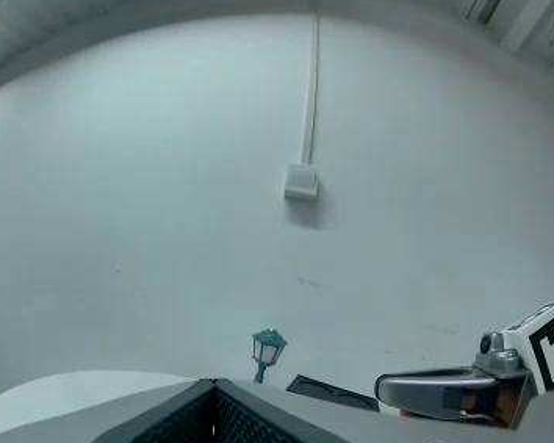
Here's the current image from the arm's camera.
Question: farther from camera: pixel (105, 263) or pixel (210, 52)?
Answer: Pixel (210, 52)

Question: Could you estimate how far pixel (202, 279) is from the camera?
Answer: 63.2 cm

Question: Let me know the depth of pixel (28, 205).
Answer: 70.5 cm

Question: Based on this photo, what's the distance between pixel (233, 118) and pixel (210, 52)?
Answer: 38.3 cm

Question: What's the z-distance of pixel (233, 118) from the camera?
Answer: 77.1 cm

